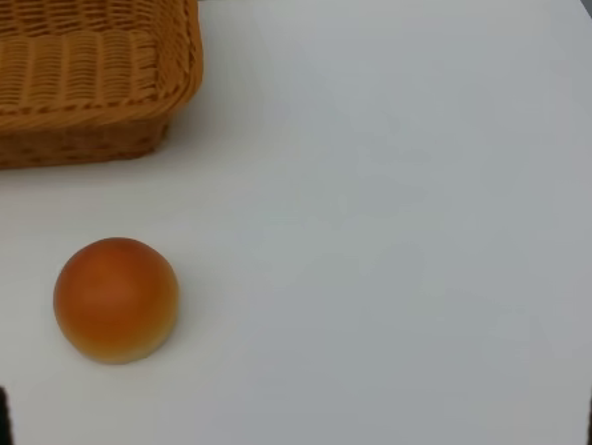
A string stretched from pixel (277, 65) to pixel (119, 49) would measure twelve centimetres.
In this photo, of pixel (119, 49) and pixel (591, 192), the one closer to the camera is pixel (591, 192).
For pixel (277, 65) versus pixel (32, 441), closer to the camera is pixel (32, 441).
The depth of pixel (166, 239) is forty-nine centimetres.
